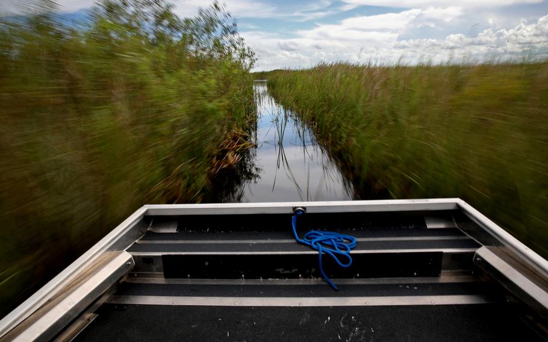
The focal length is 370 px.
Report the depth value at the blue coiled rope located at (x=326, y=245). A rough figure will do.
Depth: 189 centimeters.

